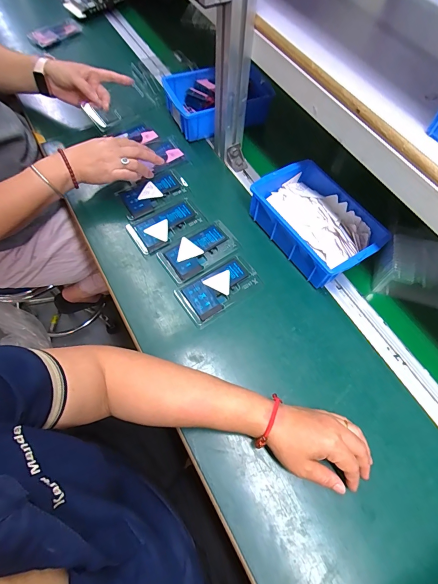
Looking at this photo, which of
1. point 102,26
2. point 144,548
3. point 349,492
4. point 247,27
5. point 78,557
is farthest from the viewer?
point 102,26

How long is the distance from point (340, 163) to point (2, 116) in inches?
30.46

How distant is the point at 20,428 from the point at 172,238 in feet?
1.160

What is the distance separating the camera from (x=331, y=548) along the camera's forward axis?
14.36 inches

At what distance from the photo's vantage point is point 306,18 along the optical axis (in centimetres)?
51.6

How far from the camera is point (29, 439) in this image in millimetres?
261

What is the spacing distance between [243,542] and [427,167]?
17.72 inches

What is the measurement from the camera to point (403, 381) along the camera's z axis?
45.8 cm

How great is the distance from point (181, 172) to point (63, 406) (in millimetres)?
466

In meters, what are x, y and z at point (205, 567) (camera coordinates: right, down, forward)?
(-0.018, 0.369, 0.433)

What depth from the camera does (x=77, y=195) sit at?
0.574 meters

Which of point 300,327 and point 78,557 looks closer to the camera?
point 78,557

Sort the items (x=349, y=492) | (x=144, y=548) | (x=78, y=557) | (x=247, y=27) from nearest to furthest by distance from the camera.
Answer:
(x=78, y=557) < (x=144, y=548) < (x=349, y=492) < (x=247, y=27)

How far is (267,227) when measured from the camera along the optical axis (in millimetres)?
540

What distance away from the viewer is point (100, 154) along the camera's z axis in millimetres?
526

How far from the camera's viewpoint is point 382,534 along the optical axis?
14.67 inches

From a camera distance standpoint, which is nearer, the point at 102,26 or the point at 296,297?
the point at 296,297

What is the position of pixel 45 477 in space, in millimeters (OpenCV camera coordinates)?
(-133, 142, 247)

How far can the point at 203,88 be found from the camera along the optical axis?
0.644 meters

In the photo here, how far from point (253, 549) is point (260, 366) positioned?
0.676 feet

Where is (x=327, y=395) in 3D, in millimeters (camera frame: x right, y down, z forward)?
(146, 140, 435)

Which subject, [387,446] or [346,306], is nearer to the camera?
[387,446]

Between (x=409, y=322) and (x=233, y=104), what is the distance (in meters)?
0.473
